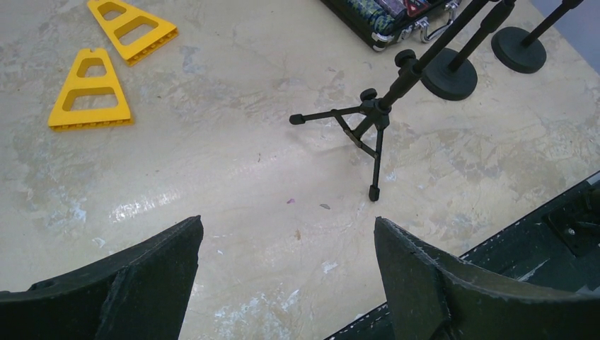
Prompt: Give the lateral move that would center the gripper on the tripod @ (373,108). (in cm)
Response: right 9.2 centimeters

Prompt: How far does the arm still need to advance before the fingertips are even with the tripod @ (373,108) (cm)?
Response: 22.2 centimeters

